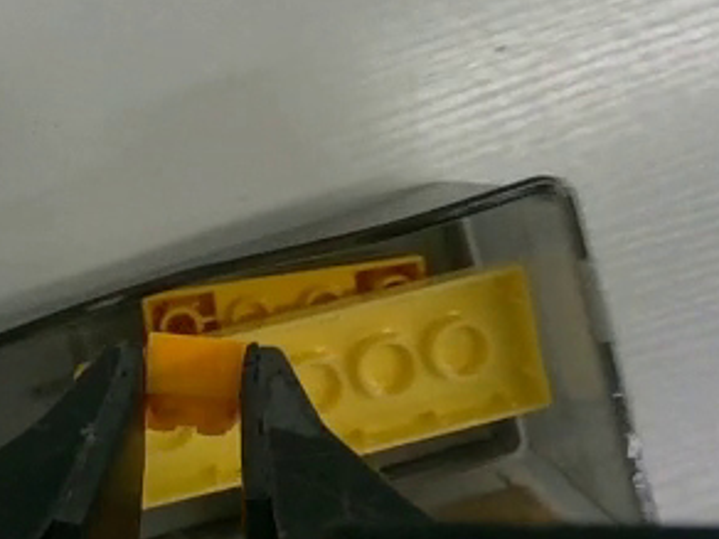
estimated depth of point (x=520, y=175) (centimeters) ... 24.2
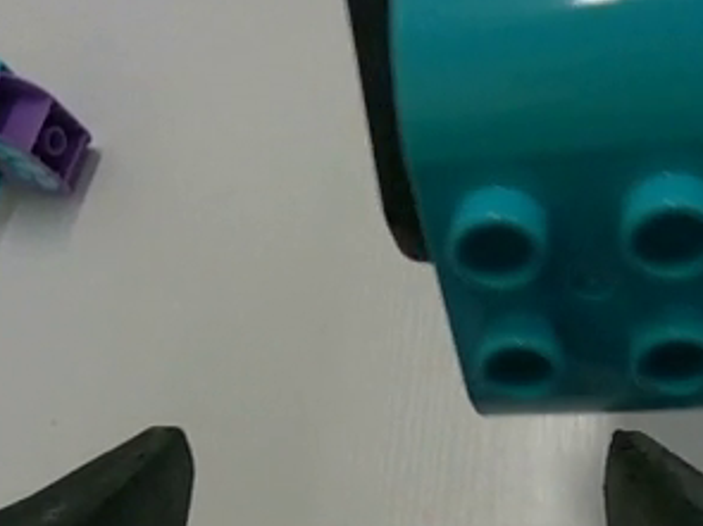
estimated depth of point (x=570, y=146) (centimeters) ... 8.4
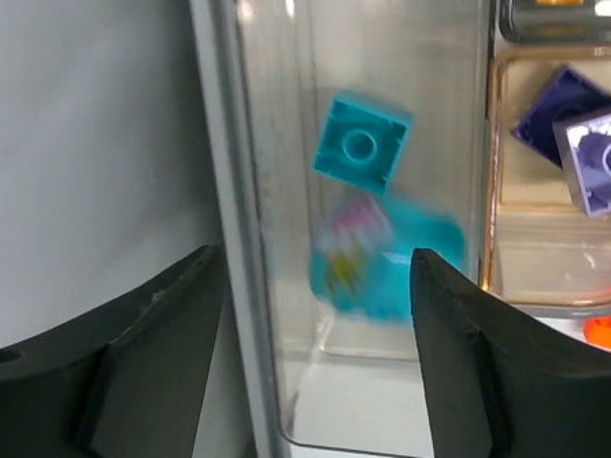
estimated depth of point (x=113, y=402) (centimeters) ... 8.2
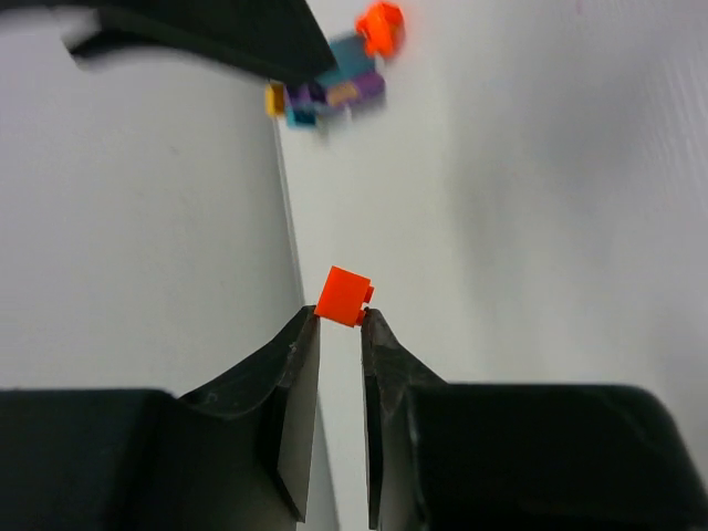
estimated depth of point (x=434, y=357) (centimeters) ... 40.2
